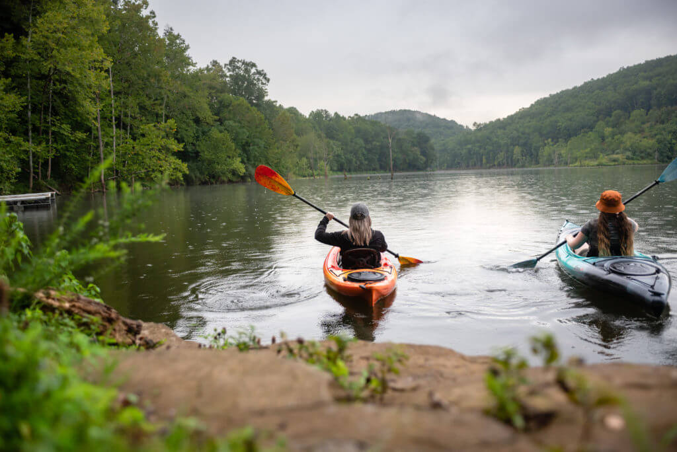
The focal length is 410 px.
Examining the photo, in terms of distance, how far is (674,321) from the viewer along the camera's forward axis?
4977 millimetres

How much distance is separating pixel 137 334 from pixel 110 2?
36.0 meters

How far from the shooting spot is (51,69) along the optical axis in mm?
23688

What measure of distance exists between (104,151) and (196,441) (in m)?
32.2

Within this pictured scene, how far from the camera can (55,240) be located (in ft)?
8.34

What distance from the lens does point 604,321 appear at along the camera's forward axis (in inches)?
204

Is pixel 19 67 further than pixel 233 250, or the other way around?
pixel 19 67

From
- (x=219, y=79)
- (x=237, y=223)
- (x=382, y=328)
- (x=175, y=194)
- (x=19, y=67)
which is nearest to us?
(x=382, y=328)

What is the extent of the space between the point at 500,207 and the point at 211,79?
4593cm

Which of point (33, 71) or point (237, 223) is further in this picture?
point (33, 71)

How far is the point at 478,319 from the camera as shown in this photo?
5.40 meters

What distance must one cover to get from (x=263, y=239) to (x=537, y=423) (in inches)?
415

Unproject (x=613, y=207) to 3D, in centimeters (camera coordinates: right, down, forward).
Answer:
(407, -27, 605)

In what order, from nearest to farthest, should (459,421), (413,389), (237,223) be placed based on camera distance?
1. (459,421)
2. (413,389)
3. (237,223)

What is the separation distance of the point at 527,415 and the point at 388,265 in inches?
203

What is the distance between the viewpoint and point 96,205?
20281 millimetres

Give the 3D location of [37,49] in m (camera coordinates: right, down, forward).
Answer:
(-16.39, -9.62, 22.22)

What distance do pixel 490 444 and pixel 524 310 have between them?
4740 mm

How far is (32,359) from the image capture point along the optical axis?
4.86ft

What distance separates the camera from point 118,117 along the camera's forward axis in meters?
34.3

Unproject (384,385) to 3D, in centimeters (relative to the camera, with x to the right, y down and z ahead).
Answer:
(27, 93, 238)

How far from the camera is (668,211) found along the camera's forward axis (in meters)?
14.1

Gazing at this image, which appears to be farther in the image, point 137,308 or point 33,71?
point 33,71
